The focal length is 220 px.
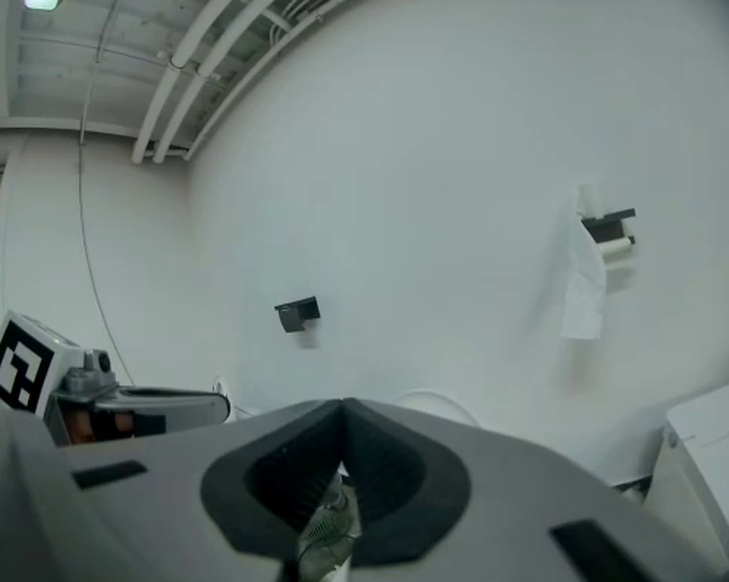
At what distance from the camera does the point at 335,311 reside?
93.7 cm

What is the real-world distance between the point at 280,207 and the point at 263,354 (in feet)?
2.804

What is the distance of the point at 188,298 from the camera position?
1.431 meters

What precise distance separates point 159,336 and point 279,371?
0.989 metres

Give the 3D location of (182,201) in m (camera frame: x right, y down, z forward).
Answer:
(-1.592, -0.804, 1.500)

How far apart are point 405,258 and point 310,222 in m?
0.462

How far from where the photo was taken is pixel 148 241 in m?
1.219

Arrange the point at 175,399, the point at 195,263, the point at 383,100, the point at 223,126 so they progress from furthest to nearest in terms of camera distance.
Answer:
the point at 195,263, the point at 223,126, the point at 383,100, the point at 175,399

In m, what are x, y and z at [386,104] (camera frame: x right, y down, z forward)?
(0.101, -0.718, 0.709)

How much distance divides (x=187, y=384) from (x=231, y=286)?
2.815 ft

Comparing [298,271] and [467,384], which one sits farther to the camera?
[298,271]

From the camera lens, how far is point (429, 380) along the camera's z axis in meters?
0.784

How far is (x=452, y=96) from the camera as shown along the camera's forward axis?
23.76 inches

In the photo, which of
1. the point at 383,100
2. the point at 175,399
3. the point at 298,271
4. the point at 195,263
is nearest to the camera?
the point at 175,399

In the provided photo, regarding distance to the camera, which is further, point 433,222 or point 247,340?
point 247,340

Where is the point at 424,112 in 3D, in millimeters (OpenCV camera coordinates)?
(228, -634, 657)

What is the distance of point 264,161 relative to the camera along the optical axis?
1.035 m

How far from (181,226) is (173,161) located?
70.2cm

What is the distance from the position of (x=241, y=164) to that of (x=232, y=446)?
1.546 m

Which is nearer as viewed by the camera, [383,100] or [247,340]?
[383,100]

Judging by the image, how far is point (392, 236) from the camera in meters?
0.782

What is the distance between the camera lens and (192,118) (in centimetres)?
137.4

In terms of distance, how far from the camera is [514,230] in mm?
603
